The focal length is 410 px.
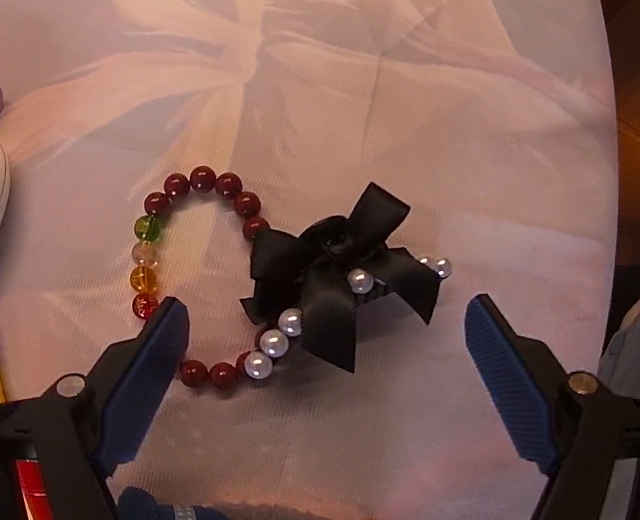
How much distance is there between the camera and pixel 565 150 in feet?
0.53

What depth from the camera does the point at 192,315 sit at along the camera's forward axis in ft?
0.45

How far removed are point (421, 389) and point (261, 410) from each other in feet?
0.18

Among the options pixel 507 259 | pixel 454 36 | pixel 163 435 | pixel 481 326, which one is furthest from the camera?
pixel 454 36

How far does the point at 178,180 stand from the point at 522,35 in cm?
18.9

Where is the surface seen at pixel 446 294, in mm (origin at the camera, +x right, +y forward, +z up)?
(46, 145, -14)

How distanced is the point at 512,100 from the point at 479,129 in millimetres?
28

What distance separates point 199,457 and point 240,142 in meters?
0.12

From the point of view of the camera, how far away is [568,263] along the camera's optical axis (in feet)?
0.49

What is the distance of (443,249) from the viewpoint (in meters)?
0.15

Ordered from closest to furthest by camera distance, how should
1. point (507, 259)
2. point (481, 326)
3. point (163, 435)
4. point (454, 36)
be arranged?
point (481, 326)
point (163, 435)
point (507, 259)
point (454, 36)

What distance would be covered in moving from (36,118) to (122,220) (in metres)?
0.07

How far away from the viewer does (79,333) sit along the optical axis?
5.23 inches

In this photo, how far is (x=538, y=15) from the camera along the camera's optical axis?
0.594ft

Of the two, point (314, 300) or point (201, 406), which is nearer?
point (314, 300)

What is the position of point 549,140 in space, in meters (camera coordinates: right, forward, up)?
(0.107, 0.162, 0.052)

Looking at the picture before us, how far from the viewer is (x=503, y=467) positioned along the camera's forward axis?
0.13 metres

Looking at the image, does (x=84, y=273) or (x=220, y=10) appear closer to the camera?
(x=84, y=273)

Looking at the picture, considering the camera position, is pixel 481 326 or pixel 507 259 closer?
pixel 481 326

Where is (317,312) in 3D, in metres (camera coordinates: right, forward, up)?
(-0.001, 0.108, -0.014)

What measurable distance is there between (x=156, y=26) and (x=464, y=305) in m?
0.19

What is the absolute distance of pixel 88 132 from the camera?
0.488 feet

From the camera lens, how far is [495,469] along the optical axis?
0.433 feet
